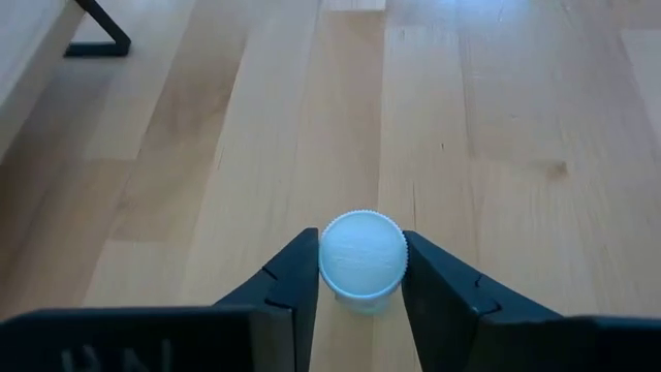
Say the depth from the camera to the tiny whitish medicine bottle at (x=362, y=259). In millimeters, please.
96

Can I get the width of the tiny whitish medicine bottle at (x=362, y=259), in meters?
0.027

